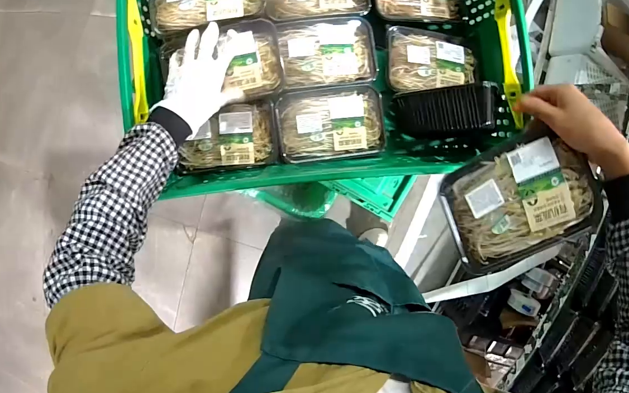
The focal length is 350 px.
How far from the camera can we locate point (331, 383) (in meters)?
0.207

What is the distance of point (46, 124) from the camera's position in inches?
45.62

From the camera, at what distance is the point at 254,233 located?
1404 millimetres

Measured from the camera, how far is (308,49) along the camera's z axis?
540 millimetres

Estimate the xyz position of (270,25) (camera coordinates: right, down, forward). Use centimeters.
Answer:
(-6.1, -26.4, 48.3)

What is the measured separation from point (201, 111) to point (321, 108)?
220 millimetres

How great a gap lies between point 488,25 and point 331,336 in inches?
22.76

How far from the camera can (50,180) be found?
1245 mm

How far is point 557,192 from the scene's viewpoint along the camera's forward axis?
29.4cm

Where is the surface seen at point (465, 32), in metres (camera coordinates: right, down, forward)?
(0.313, -0.344, 0.606)

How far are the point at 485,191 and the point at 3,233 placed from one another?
6.682 ft

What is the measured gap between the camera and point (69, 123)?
3.981 ft

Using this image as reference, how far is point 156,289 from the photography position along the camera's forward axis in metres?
1.405

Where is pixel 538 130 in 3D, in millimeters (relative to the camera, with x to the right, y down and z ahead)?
(247, -79, 317)

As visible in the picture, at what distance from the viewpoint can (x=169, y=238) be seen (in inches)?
53.64

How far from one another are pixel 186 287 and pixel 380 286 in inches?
45.05

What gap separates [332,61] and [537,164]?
364 mm
